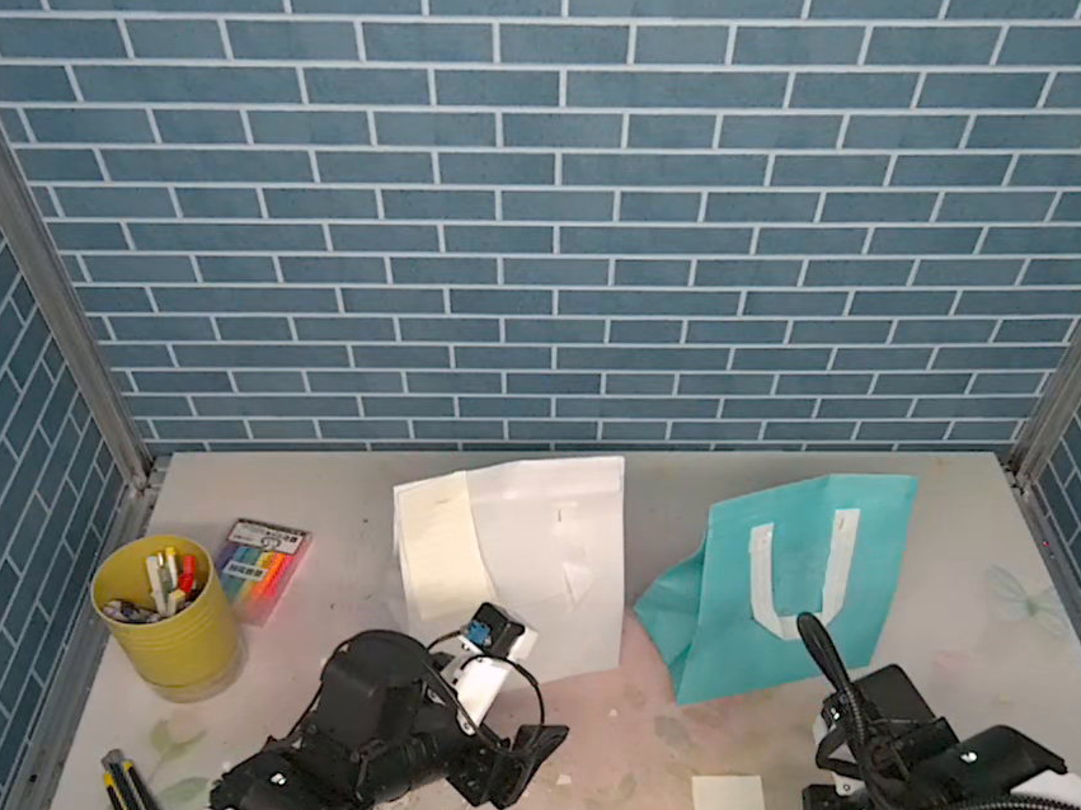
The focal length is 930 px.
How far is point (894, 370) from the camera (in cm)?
116.1
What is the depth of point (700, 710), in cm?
99.8
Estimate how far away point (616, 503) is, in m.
0.940
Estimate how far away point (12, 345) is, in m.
1.000
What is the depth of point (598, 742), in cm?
98.6
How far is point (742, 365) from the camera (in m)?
1.150
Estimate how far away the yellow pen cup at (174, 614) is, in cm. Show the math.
Edge pixels: (119, 540), (229, 688)
Actual size ≈ 18.9 cm
Size in pixels = √((229 − 119)² + (688 − 540)²) = 184 px
Depth = focal length × actual size / size in pixels = 930 × 18.9 / 184 = 95.5 cm
